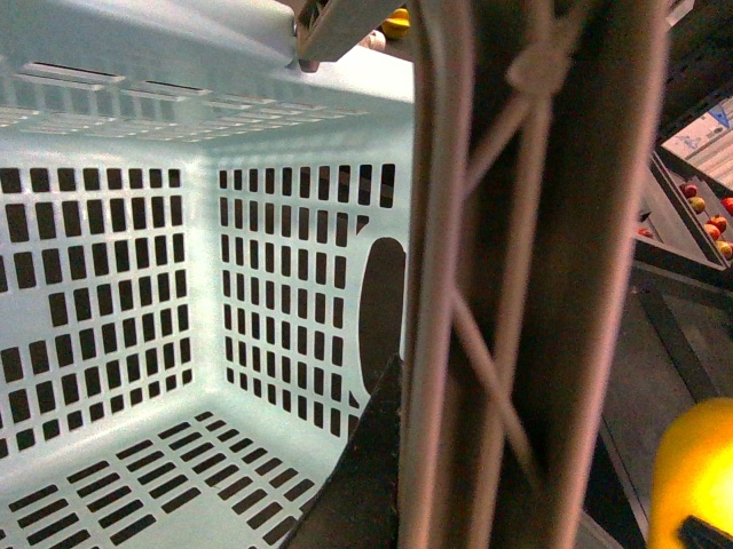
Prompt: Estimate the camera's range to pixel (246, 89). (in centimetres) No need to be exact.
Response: 15 centimetres.

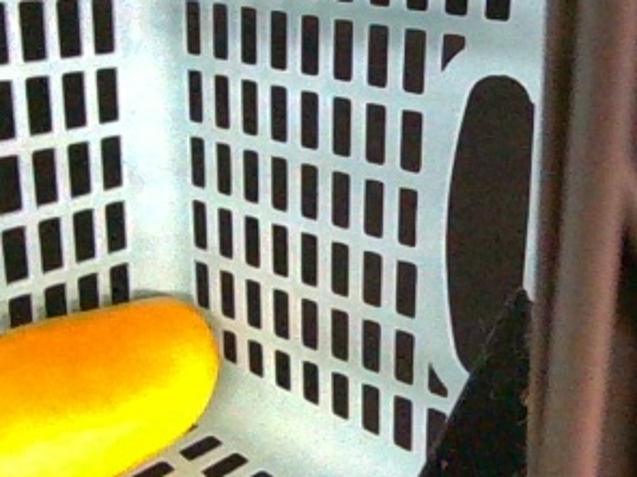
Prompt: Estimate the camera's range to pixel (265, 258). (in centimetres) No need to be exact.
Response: 34 centimetres.

